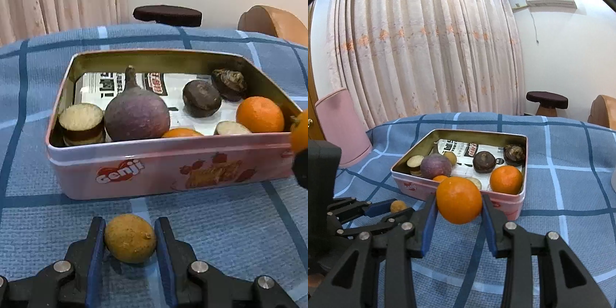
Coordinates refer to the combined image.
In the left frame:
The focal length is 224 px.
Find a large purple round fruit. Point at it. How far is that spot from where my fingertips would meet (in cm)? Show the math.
Where the fingertips would meet: at (127, 224), depth ≈ 13.1 cm
Large purple round fruit: at (137, 118), depth ≈ 14.6 cm
Ahead = object depth − fingertip depth = 14.6 − 13.1 = 1.5 cm
Right of the fingertips ≈ 0.6 cm
Down from the fingertips ≈ -6.7 cm
Distance = √(ahead² + right² + down²) = √(1.5² + 0.6² + (-6.7)²) = 6.9 cm
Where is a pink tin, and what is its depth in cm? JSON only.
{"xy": [162, 170], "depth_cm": 13.8}
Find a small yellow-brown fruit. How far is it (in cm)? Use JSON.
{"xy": [130, 238], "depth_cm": 10.5}
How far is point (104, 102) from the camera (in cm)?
22.5
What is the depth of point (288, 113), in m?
0.162
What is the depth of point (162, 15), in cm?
155.2
